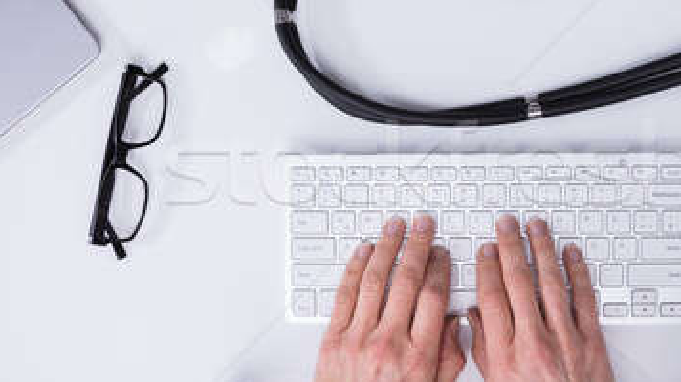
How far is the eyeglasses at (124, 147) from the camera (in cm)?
70.6
